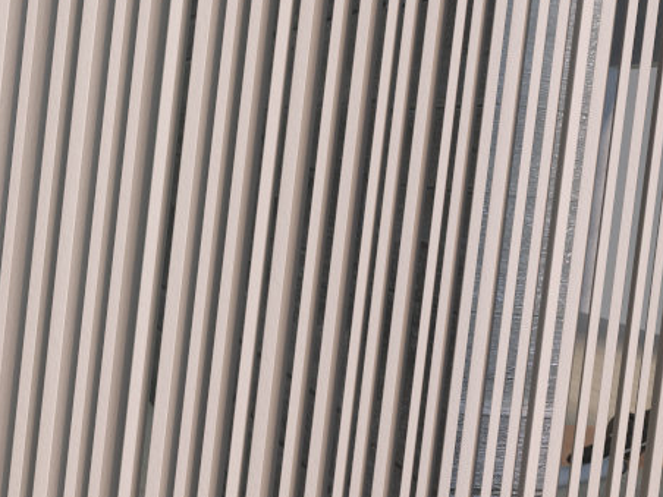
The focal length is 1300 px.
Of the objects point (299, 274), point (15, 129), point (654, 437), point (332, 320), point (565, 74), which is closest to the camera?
point (15, 129)

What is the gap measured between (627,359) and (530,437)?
6.3 inches

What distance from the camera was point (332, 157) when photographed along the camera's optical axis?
1.52 meters

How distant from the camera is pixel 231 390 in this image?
1518mm

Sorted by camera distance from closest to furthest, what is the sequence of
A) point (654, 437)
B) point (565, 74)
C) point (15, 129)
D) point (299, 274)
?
point (15, 129), point (654, 437), point (565, 74), point (299, 274)

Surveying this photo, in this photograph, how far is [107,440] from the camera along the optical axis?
57.1 inches

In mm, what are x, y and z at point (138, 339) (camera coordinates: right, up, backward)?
(-210, -99, -1440)

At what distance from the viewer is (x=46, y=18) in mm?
1401

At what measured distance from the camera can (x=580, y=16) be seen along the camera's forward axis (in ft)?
5.14

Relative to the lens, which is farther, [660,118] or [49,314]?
[660,118]

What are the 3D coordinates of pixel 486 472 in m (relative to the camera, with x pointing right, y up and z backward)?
(0.19, -0.27, -1.57)

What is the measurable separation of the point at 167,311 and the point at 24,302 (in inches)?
6.0

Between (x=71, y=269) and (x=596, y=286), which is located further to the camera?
(x=596, y=286)

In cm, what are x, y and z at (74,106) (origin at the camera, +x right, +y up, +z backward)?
(-27, 15, -140)

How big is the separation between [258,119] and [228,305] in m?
0.22

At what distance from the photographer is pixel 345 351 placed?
2.67m

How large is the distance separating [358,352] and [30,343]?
0.37 meters

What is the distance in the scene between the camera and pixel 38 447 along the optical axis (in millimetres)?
1427

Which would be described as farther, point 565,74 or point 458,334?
point 565,74

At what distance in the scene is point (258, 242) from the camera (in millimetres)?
1468

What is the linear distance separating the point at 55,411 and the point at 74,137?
295 mm

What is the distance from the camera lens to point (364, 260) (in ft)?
4.93

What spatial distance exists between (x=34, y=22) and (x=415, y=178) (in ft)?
1.50
